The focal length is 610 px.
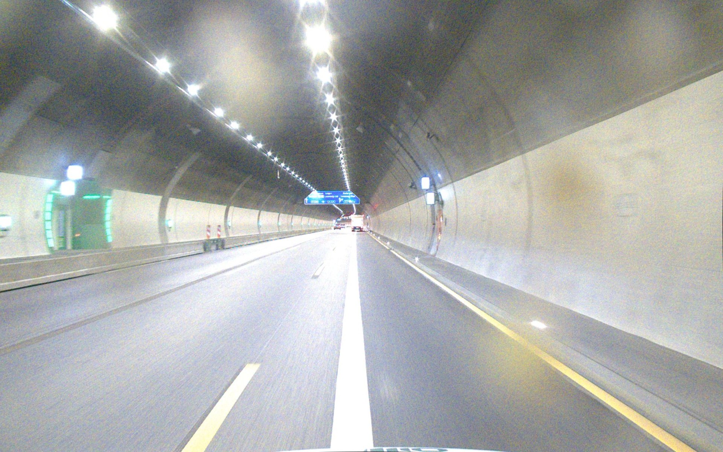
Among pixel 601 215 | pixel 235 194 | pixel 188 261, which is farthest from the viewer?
pixel 235 194

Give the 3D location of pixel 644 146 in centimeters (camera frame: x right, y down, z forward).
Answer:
(387, -101, 849)

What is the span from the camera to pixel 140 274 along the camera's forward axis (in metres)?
17.5

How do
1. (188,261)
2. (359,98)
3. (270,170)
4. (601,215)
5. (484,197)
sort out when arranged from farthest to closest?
(270,170), (359,98), (188,261), (484,197), (601,215)

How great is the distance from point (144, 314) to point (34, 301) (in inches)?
119

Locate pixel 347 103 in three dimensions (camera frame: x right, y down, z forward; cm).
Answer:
(-104, -574, 3078)

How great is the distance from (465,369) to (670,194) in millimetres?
3661

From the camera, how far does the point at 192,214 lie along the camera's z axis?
1893 inches

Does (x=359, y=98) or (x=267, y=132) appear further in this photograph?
(x=267, y=132)

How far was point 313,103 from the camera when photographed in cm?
3393

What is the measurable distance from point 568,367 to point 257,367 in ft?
11.2

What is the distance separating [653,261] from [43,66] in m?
18.9

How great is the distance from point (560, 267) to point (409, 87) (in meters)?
10.5

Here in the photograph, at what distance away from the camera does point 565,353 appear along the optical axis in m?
7.16

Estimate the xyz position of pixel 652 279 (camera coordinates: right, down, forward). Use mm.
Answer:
(3804, 729, 8124)

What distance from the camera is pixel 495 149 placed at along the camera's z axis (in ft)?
53.3

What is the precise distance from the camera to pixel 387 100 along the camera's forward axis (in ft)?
80.7

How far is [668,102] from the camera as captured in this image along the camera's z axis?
764 centimetres

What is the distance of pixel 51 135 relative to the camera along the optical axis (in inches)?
917

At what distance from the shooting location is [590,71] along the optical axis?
366 inches

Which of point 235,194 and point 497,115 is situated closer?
point 497,115

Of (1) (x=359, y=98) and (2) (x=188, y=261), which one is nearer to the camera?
(2) (x=188, y=261)

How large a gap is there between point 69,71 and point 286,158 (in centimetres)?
4079
